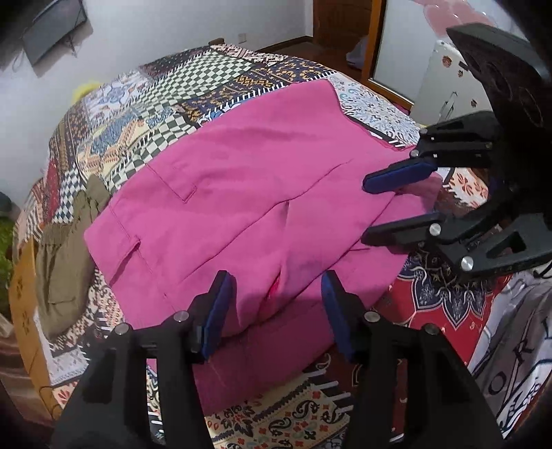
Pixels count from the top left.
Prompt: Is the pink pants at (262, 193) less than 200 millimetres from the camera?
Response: yes

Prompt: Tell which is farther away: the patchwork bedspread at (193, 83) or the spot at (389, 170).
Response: the patchwork bedspread at (193, 83)

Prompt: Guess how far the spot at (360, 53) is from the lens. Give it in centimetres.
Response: 114.8 centimetres

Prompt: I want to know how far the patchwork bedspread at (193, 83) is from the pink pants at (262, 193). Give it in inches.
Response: 16.1 inches

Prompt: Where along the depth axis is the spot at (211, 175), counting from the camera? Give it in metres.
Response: 0.156 metres

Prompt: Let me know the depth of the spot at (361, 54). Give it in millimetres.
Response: 1142 millimetres

